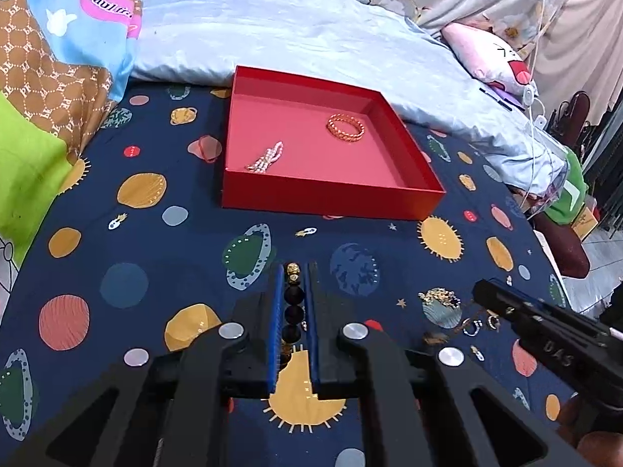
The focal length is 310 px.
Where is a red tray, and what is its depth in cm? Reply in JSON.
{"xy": [424, 197], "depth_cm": 32.1}
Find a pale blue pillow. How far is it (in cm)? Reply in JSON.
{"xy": [293, 24], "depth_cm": 71.3}
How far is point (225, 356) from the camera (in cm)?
7.0
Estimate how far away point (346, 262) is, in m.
0.284
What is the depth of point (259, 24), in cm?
63.4
